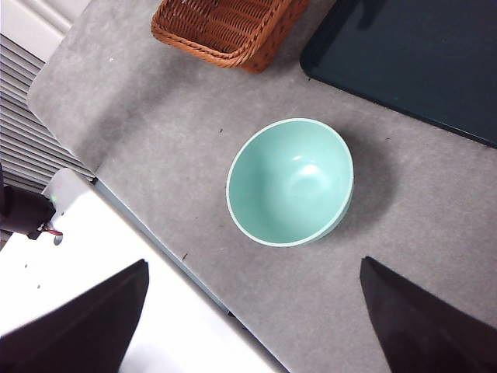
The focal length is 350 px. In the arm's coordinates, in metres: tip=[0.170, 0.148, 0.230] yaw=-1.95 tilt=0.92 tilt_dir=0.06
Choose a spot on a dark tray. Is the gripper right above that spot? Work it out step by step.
Dark tray: pixel (419, 54)
Spot straight below the gripper: (375, 316)
Error right in the image ≈ 0.075 m
Error up in the image ≈ 0.238 m
Image right, in the arm's axes = (cos(yaw), sin(yaw)) = (cos(-1.95), sin(-1.95)) = (-0.370, -0.929)
Image up, in the arm's axes = (-sin(yaw), cos(yaw)) = (0.929, -0.370)
Move = error right × image right + error up × image up = 0.075 × (-0.370, -0.929) + 0.238 × (0.929, -0.370) = (0.193, -0.158) m
New position = tip + move = (0.170, 0.148) + (0.193, -0.158) = (0.363, -0.010) m
Distance to move = √(0.193² + (-0.158)²) = 0.249 m
Lined up (within 0.02 m)? 0.249 ≥ 0.02, so no
